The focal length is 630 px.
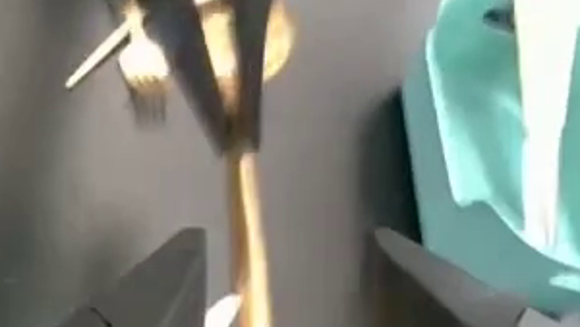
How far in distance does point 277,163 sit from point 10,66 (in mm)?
162

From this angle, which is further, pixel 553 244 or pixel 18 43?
pixel 553 244

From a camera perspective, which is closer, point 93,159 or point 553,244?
point 93,159

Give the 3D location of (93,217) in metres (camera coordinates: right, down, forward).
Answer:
(-0.099, 0.027, 0.308)

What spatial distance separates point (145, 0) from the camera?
18.8 centimetres

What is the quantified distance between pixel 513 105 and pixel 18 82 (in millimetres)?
360

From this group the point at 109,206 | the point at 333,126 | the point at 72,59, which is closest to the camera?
the point at 109,206

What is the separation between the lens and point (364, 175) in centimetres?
40.5

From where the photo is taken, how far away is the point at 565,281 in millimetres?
338

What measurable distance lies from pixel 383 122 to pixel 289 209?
114mm

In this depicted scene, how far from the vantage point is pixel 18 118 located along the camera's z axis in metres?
0.319

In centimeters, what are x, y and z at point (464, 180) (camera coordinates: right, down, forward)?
(11.6, 1.2, 43.6)

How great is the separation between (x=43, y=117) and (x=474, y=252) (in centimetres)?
24.3

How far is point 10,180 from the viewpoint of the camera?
0.981 feet

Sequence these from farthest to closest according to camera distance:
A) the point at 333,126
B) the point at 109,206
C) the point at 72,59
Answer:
the point at 333,126 → the point at 72,59 → the point at 109,206

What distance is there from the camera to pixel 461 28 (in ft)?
1.473

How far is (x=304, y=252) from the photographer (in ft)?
1.154

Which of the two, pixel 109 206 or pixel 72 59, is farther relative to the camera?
pixel 72 59

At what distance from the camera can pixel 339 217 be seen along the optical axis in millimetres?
377

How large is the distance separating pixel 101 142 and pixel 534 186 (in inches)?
10.40

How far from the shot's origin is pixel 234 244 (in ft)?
1.102

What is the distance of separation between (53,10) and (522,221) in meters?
0.333

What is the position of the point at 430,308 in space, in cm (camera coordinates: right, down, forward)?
(1.7, 1.8, 8.0)
